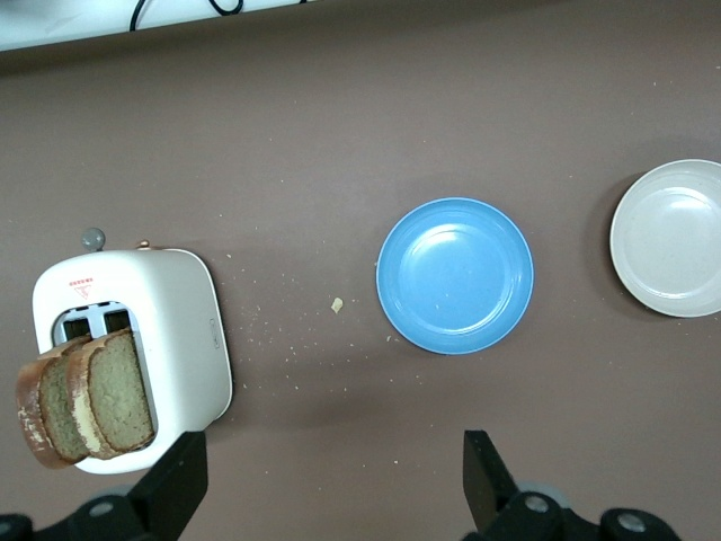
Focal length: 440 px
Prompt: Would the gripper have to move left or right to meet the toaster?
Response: left

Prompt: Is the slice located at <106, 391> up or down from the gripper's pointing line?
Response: down

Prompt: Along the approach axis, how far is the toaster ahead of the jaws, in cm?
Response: 27.0

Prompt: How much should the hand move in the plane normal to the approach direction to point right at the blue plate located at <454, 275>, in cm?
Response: 12.7 right, then 2.6 up

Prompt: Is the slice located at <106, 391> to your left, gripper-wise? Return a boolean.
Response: true

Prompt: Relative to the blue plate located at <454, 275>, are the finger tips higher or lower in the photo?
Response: lower

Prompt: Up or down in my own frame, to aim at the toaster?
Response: up

